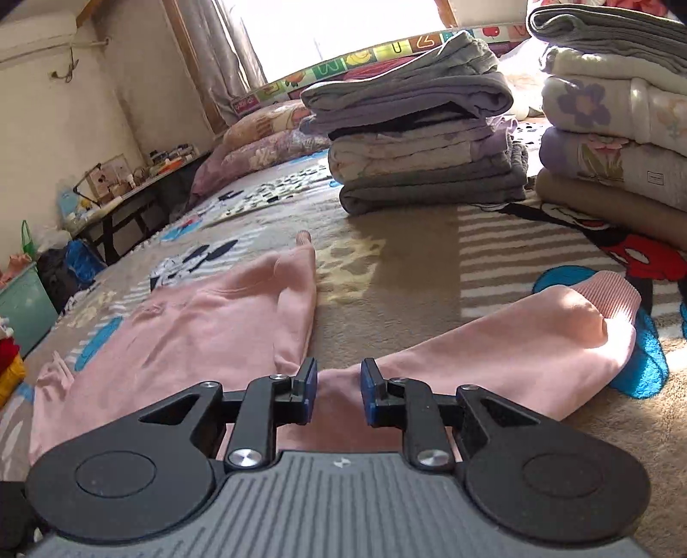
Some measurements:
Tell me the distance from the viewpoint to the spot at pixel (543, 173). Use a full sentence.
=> From the lens, the spot at pixel (543, 173) is about 28.4 centimeters away.
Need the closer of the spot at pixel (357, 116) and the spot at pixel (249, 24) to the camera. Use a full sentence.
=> Between the spot at pixel (357, 116) and the spot at pixel (249, 24), the one that comes first in depth is the spot at pixel (357, 116).
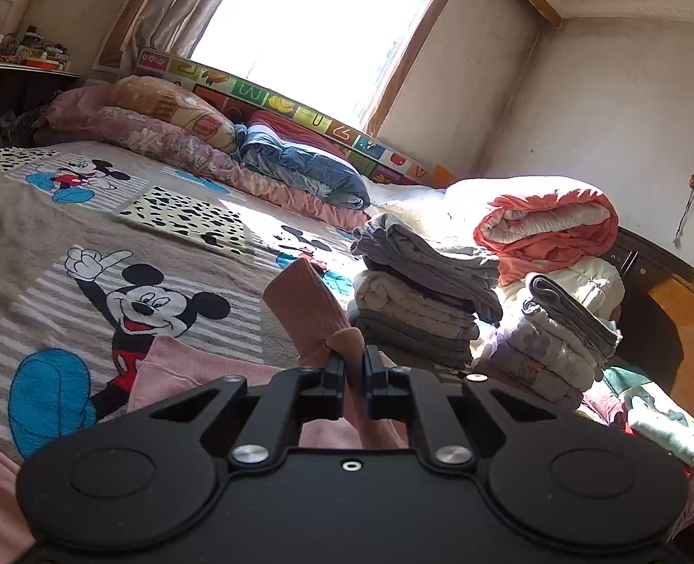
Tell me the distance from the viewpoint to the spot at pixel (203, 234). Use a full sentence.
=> From the lens, the spot at pixel (203, 234) is about 64.5 centimeters away.
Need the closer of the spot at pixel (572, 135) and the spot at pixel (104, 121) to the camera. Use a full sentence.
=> Between the spot at pixel (572, 135) and the spot at pixel (104, 121), the one that comes first in depth is the spot at pixel (104, 121).
